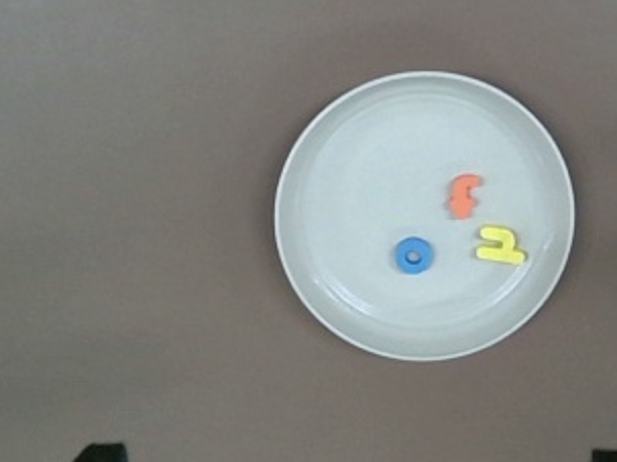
What is the distance between the camera and the plate at pixel [424, 208]? Round it. Tell me briefly. 21 in or so.
Tell me if the plate at pixel [424, 208] would slide into a 5 in opening without touching the sides. Write 1 for yes and 0 for no. 0
